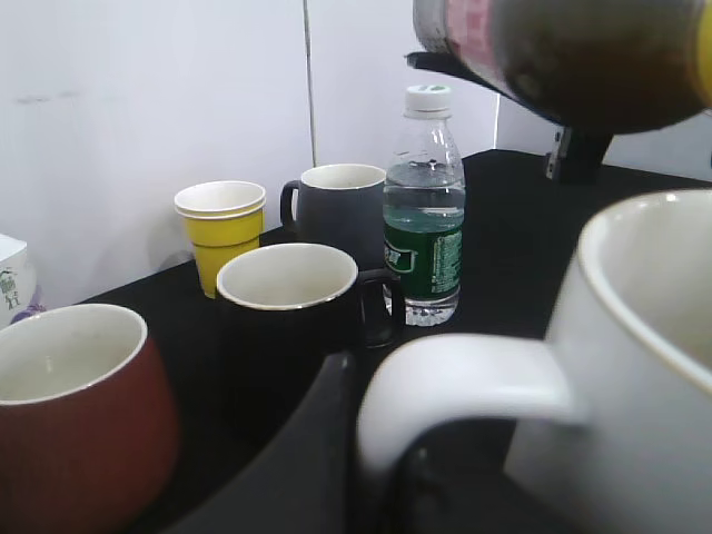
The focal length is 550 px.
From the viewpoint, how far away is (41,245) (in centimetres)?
43.3

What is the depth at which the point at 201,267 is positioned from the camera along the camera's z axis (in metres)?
0.459

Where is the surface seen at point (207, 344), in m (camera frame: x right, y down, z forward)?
(-0.108, 0.069, 0.398)

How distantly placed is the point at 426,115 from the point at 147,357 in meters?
0.233

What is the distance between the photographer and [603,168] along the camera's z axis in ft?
2.575

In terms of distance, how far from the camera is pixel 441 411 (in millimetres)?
77

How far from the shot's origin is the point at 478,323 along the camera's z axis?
415 mm

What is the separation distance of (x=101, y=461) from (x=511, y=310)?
30.4 centimetres

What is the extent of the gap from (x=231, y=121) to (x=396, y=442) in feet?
1.626

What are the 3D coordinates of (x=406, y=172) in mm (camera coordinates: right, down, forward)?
(35, -53, 384)

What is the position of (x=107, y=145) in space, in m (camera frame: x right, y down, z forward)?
(-0.204, -0.085, 0.451)

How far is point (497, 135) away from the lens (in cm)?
92.6

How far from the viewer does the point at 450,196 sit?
1.258 feet

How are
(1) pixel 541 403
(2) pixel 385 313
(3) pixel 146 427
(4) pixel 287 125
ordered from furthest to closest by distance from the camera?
1. (4) pixel 287 125
2. (2) pixel 385 313
3. (3) pixel 146 427
4. (1) pixel 541 403

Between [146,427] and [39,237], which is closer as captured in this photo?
[146,427]

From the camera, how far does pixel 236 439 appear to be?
12.10 inches

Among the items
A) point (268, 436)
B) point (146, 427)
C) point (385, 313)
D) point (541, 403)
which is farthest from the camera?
point (385, 313)

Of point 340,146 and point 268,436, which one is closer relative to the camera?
point 268,436

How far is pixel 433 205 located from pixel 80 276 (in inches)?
11.81

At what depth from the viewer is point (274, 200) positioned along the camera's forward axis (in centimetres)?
59.7

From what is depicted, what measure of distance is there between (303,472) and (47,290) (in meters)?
0.447

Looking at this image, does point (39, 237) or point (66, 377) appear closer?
point (66, 377)

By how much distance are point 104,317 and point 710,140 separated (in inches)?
28.92
